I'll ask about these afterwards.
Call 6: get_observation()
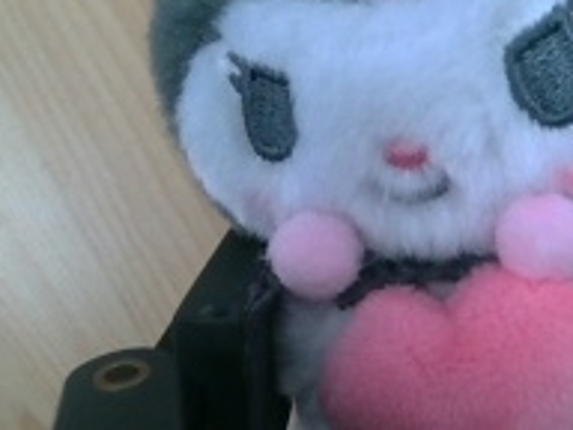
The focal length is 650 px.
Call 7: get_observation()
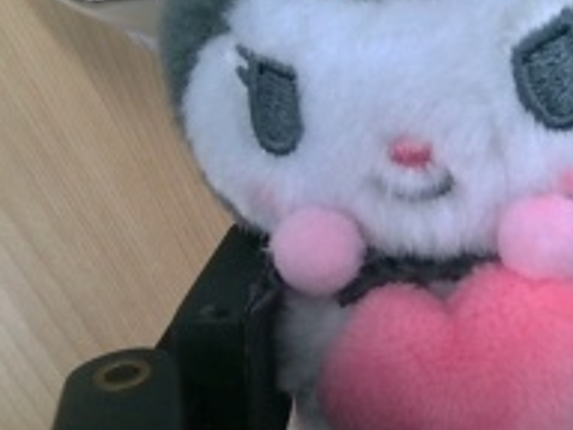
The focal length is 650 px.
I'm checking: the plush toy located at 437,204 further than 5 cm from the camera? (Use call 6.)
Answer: Yes
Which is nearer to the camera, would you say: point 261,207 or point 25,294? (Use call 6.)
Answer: Looks like point 261,207.
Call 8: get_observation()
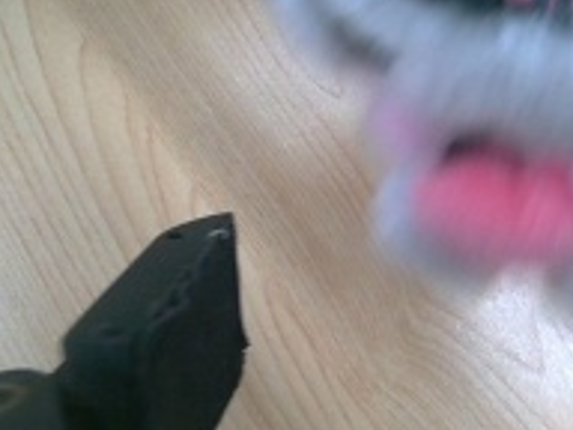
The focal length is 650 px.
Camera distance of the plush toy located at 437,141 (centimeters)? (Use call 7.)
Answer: 7.0 cm from the camera.
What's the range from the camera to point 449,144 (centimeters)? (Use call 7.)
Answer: The camera is 7.0 cm from point 449,144.
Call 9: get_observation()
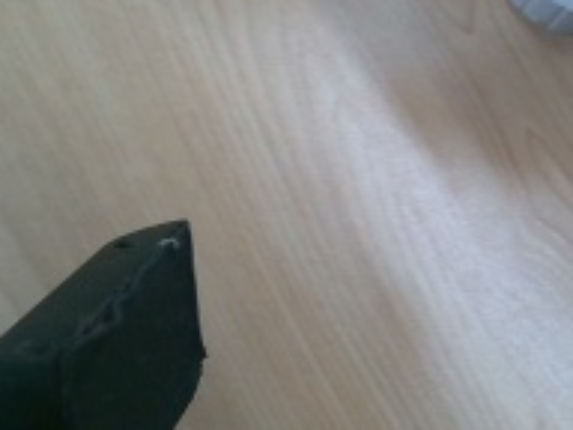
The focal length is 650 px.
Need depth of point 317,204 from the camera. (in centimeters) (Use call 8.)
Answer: Depth: 18.9 cm.
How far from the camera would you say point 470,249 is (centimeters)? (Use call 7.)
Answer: 7.3 cm.
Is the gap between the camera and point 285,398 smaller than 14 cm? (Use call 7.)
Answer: Yes
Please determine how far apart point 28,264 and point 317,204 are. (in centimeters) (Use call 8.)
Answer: Roughly 8.2 cm.
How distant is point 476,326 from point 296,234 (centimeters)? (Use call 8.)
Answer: Around 5.8 cm.
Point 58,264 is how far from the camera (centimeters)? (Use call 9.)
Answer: I'd say 20.3 cm.
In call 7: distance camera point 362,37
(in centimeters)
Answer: The depth is 6.9 cm.
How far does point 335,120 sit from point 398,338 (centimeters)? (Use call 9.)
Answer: Straight line: 7.0 cm.
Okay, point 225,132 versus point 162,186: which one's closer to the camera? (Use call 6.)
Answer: point 225,132
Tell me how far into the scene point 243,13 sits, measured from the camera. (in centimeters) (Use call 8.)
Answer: 19.5 cm.
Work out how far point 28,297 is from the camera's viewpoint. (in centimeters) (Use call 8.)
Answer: Close to 19.3 cm.
